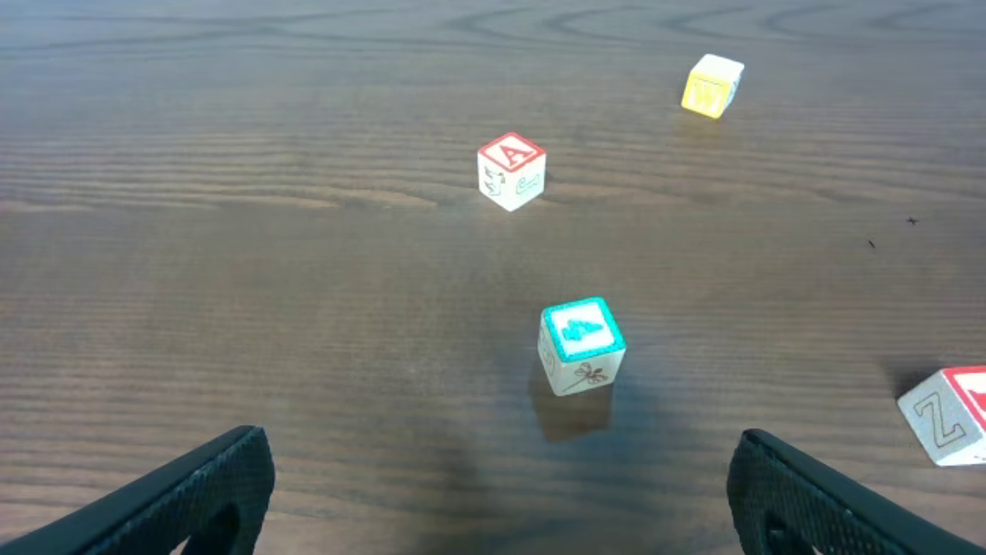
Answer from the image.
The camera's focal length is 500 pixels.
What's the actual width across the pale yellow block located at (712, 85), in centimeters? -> 3.4 cm.
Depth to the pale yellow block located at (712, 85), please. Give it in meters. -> 0.353 m.
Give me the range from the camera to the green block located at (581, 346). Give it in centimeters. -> 21.1 cm.
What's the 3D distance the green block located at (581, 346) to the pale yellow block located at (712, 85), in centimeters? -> 24.7 cm.
